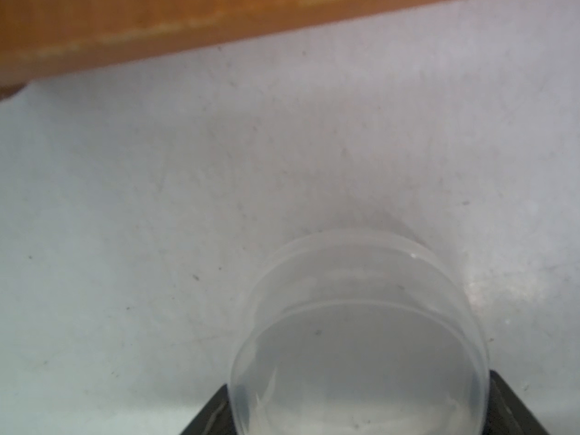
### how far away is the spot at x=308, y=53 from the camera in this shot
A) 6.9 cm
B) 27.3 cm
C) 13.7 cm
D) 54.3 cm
A)

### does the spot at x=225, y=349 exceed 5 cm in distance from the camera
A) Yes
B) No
A)

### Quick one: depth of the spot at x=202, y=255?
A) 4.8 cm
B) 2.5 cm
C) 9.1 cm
C)

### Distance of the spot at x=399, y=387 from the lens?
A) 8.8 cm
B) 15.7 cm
A)

